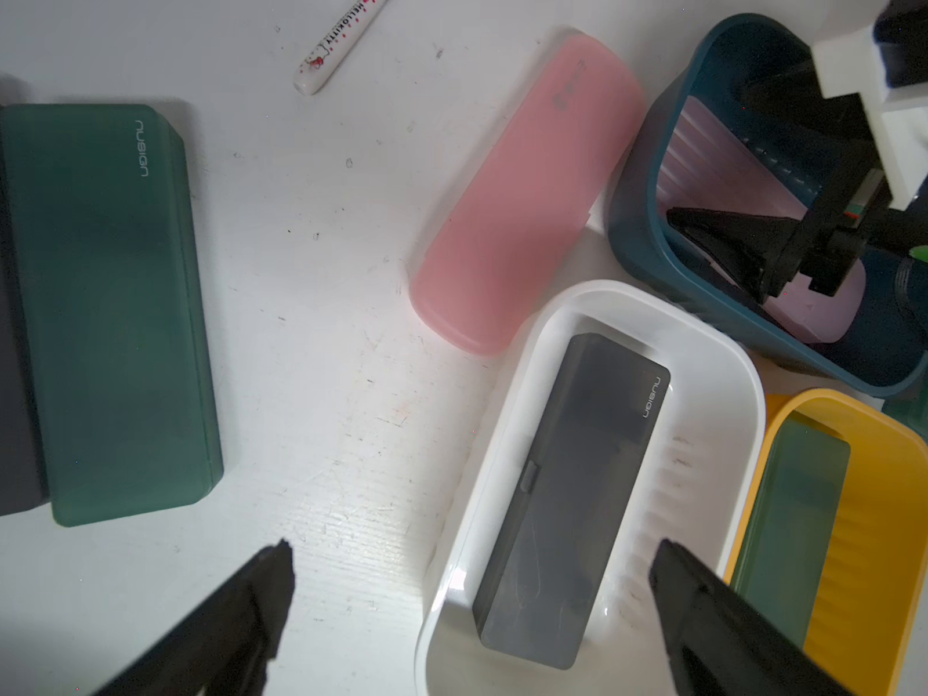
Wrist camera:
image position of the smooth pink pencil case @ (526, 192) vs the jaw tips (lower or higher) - Higher
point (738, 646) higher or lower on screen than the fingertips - Lower
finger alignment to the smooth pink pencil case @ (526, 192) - 3.5cm to the right, then 5.3cm up
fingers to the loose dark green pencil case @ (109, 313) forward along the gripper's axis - 11.9cm
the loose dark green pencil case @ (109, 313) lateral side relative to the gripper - Left
